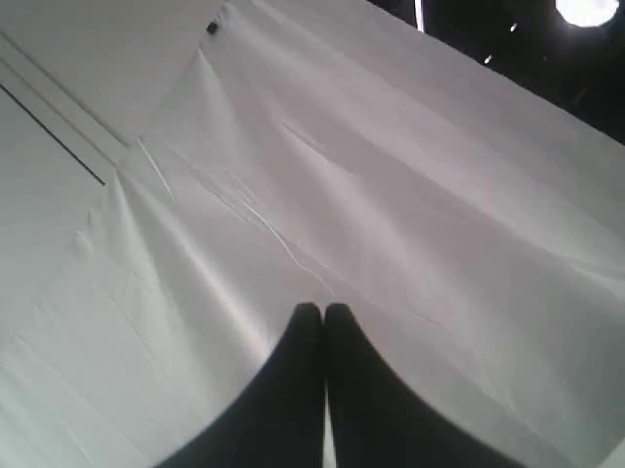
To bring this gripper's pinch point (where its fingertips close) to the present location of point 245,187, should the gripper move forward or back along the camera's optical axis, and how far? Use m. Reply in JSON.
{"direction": "forward", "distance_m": 0.548}

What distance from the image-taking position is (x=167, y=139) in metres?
0.699

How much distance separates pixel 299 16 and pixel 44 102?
0.410 meters

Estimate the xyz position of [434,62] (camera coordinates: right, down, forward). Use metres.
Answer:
(0.166, -0.204, 0.655)

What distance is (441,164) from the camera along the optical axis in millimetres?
648

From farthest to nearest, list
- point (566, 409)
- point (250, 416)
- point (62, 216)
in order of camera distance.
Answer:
1. point (62, 216)
2. point (566, 409)
3. point (250, 416)

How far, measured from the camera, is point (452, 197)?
63.5cm

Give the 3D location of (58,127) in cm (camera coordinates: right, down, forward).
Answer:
(-38.1, -13.0, 73.1)

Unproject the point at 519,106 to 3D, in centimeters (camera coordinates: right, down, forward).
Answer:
(27.2, -14.0, 63.7)

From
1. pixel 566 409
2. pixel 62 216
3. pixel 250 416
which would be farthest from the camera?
pixel 62 216

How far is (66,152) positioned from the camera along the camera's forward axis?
2.365 ft

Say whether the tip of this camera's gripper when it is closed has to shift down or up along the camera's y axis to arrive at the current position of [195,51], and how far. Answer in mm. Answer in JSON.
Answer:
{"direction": "up", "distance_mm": 275}

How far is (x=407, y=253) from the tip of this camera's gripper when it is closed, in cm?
51.5

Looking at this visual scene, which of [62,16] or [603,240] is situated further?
[62,16]

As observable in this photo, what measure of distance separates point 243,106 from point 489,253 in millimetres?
391

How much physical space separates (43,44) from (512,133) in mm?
708

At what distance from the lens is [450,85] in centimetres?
64.9

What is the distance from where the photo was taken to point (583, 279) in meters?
0.597

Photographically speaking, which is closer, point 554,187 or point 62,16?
point 554,187

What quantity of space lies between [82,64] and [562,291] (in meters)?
0.749

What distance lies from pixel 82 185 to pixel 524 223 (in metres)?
0.619

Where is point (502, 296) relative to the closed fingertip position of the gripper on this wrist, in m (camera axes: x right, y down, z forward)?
(0.237, 0.072, 0.480)

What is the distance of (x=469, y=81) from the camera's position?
64.7 cm

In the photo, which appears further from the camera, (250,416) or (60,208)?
(60,208)

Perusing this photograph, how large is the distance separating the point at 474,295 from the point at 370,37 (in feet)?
1.217

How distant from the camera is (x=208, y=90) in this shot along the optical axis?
0.700 meters

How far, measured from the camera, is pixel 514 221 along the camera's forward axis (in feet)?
2.049
